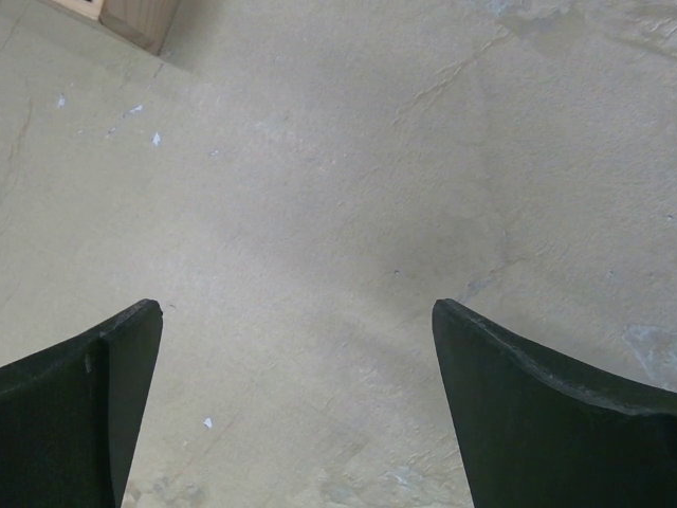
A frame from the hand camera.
> L/R offset to the pale wooden divided box @ (129,25) from the tips?
1. 0.083 metres left
2. 0.083 metres right
1.
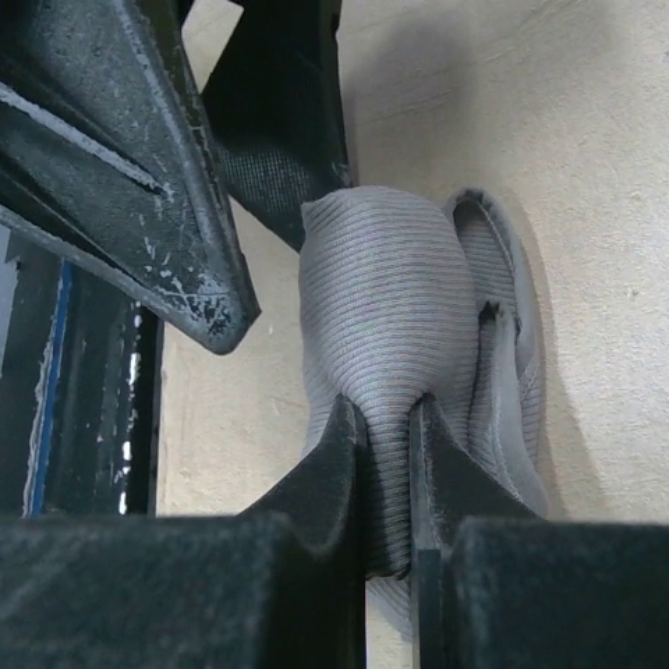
> L/R offset to the grey ribbed cloth @ (418,293) from the tips?
0.006 metres right.
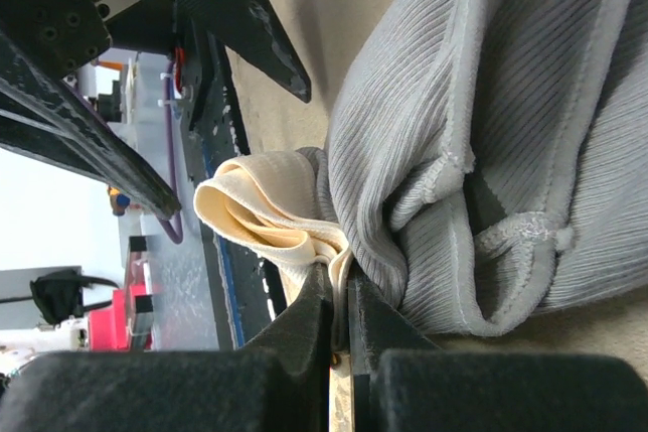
> L/R offset to the grey ribbed cloth @ (562,89) from the tips?
1. 0.041 metres right
2. 0.041 metres left
1.
